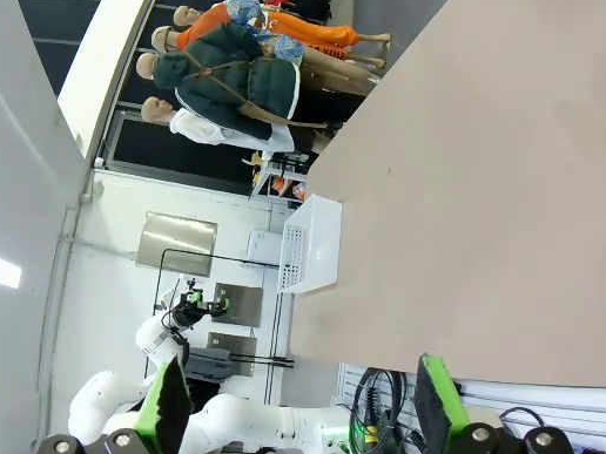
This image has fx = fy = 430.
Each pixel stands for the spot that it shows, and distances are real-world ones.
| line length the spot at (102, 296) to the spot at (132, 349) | 23.3 inches |
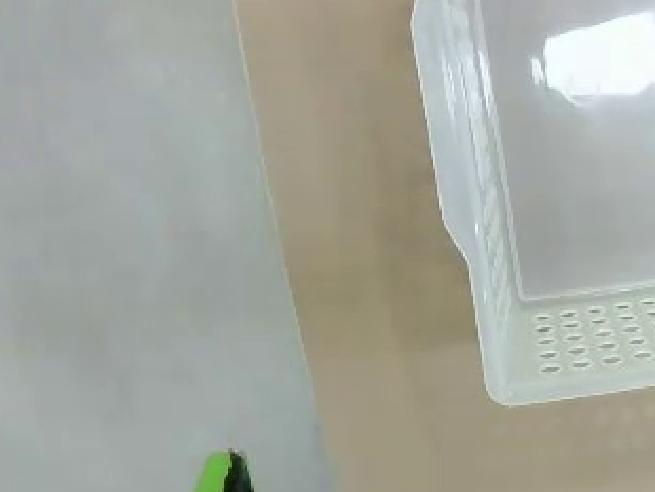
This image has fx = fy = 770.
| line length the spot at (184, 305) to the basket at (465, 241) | 43.8 inches |
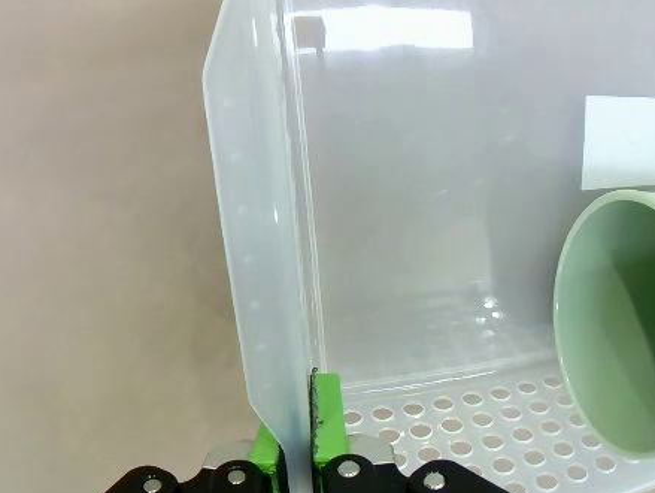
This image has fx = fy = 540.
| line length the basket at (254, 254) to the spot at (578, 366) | 6.1 inches |
